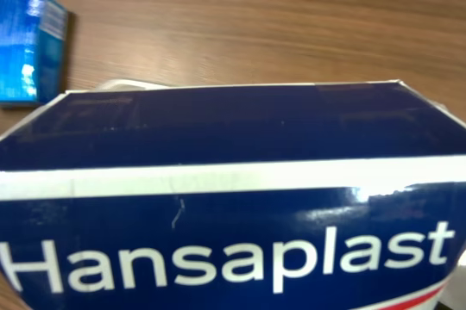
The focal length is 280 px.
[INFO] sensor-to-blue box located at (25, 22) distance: 27.9 centimetres
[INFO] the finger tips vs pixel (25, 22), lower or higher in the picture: Lower
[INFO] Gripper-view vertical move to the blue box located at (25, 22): Up
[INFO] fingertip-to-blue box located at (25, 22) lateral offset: 23.5 centimetres to the left
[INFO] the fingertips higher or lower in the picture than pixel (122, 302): Higher
